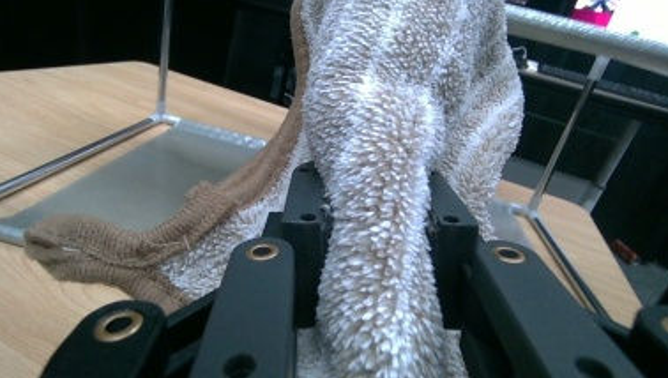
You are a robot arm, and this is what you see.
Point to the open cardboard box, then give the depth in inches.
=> There isn't an open cardboard box in this view.
Point to the towel, then give the depth in inches.
=> (400, 145), 3.5 inches
